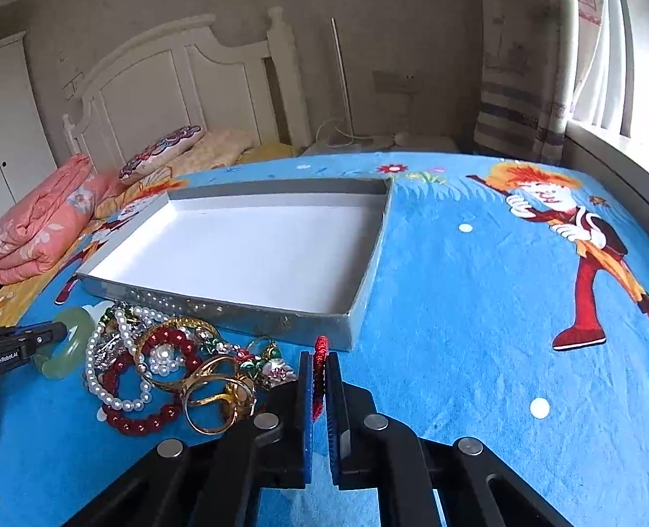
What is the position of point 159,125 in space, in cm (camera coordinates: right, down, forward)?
(-75.7, -66.3, 116.7)

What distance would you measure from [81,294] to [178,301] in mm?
194

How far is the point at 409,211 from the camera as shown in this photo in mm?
282

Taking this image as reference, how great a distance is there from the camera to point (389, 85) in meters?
0.93

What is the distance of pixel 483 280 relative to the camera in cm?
19.7

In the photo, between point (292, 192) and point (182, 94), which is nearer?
point (292, 192)

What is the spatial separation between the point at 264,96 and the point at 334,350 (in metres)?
1.11

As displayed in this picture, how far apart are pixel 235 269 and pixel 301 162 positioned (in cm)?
25.2

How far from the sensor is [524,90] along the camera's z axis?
1.772 feet

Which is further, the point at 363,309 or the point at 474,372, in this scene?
the point at 363,309

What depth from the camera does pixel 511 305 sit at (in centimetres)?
17.4

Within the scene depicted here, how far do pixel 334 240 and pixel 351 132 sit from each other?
2.901 ft

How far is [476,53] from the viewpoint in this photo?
0.76 m

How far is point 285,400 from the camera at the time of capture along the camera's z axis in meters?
0.08

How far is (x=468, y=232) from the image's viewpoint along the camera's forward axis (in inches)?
9.59

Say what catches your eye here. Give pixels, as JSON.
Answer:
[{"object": "red braided cord", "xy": [322, 344]}, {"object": "bangle", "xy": [76, 327]}]

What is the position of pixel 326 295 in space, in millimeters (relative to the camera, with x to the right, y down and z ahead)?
(1, 22, 205)

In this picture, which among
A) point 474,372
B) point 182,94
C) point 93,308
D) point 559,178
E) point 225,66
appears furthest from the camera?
point 182,94
